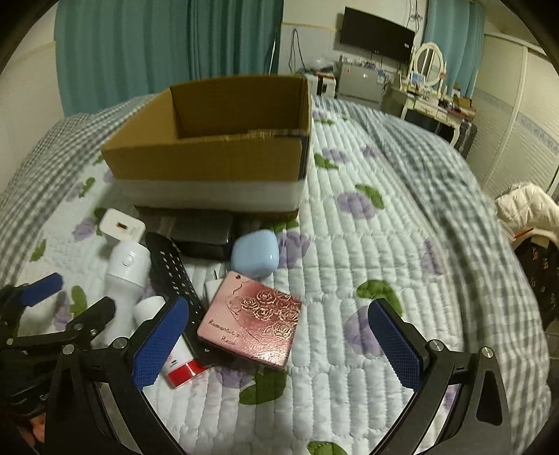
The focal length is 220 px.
Between the point at (147, 82) and the point at (343, 347), the object deeper in the scene is the point at (147, 82).
By my estimate, the point at (334, 224) is 0.231 meters from the camera.
In camera coordinates, the point at (241, 65) has a depth of 1.659 meters.
Looking through the camera, the point at (357, 289) is about 0.183 meters away.
The distance between the camera and the point at (445, 239) comes out to 0.191 meters.
The distance of the point at (147, 82) from the point at (357, 289) is about 1.804 meters.
The point at (343, 300) lies at roughly 0.179 meters from the camera.
